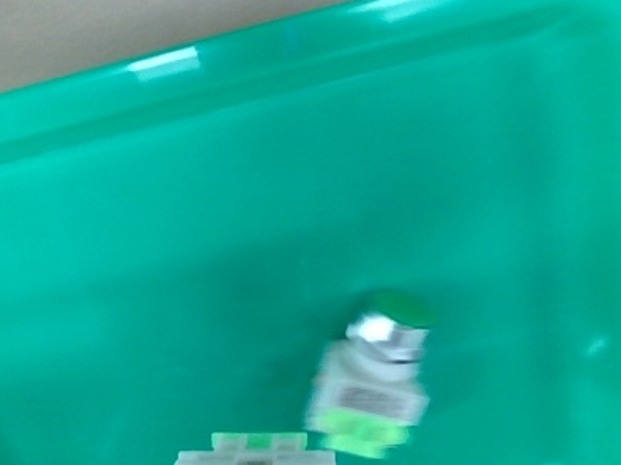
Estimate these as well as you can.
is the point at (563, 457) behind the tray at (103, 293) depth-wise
yes
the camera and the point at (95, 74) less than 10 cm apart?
no
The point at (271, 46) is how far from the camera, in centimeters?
18.0 cm
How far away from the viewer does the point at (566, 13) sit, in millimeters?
186 mm
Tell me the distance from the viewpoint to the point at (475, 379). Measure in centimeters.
26.0 cm
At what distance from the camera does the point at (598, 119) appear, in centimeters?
20.8 cm
